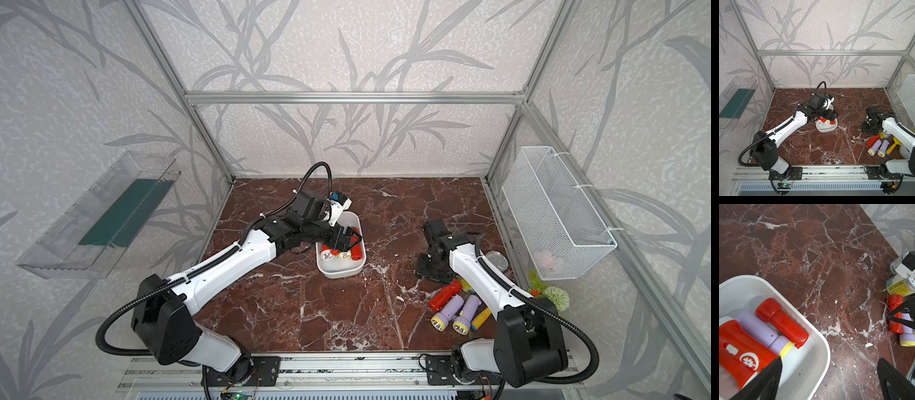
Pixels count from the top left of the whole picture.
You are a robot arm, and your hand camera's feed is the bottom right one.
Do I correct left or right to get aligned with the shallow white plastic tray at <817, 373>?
left
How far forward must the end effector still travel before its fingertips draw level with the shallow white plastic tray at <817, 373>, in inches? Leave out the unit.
2.9
